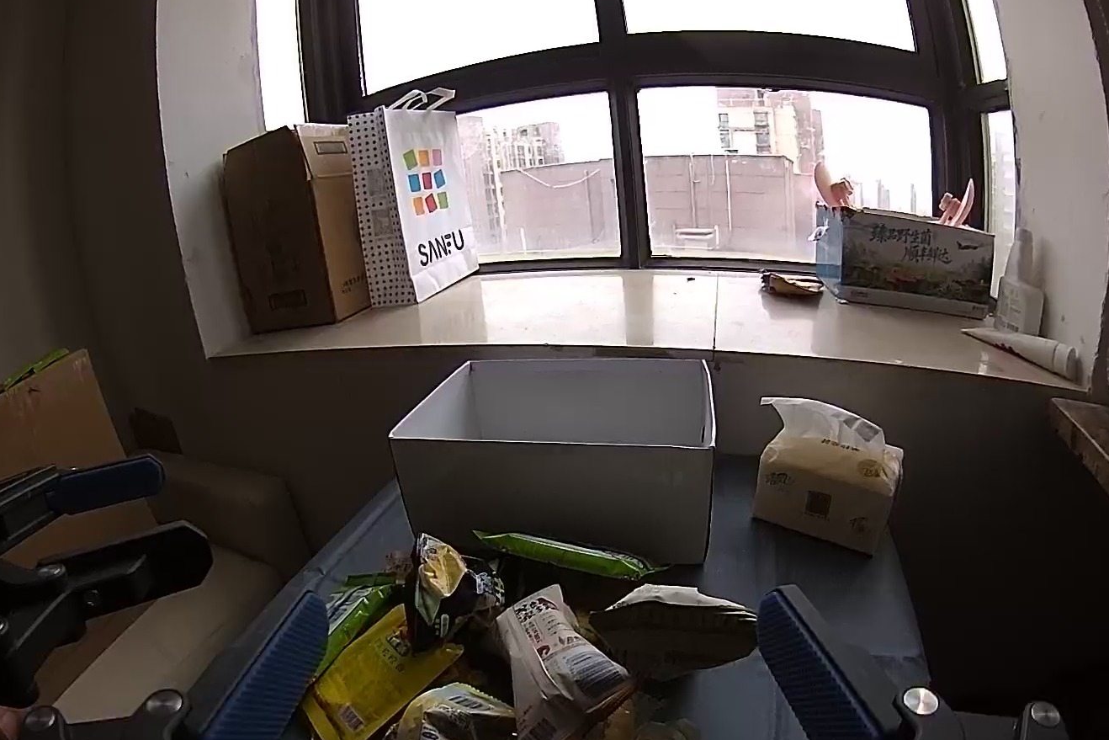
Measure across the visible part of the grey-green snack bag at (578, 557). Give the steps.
Physical size ~ 13.7 cm
Edges: (481, 539), (654, 572)
Size in pixels = sqrt((654 - 481)**2 + (572 - 539)**2) = 176 px
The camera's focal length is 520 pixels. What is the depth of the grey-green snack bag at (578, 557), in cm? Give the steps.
Depth = focal length * physical size / size in pixels = 520 * 13.7 / 176 = 40.5 cm
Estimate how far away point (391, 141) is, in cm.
81.8
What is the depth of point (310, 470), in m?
0.887
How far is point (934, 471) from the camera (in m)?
0.504
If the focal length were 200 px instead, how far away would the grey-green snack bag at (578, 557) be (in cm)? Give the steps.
Depth = focal length * physical size / size in pixels = 200 * 13.7 / 176 = 15.6 cm
